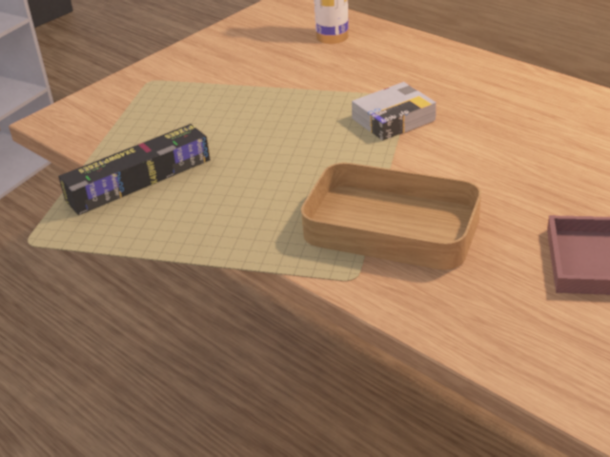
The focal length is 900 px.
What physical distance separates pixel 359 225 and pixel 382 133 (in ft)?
0.616

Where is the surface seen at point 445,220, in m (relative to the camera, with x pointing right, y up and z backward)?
(0.162, 0.009, -1.043)

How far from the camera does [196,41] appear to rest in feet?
4.823

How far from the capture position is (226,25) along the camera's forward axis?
4.962ft

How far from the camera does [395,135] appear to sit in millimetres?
1198

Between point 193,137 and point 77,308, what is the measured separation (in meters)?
0.843

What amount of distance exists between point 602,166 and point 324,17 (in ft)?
1.675

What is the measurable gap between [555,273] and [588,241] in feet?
0.259

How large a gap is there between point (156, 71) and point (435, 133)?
1.512ft

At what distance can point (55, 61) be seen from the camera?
280.3 cm

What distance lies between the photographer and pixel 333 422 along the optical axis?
159.6 centimetres

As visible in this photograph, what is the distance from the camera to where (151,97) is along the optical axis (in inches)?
52.19

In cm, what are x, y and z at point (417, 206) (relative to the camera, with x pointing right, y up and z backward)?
(13.4, 2.7, -106.9)

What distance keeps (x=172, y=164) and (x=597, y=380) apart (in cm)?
57.9

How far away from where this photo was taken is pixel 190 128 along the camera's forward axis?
46.21 inches

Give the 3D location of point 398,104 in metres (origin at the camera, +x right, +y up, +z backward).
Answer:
(0.126, 0.167, -1.209)

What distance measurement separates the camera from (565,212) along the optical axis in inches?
41.30

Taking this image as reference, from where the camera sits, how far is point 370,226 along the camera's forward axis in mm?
1043
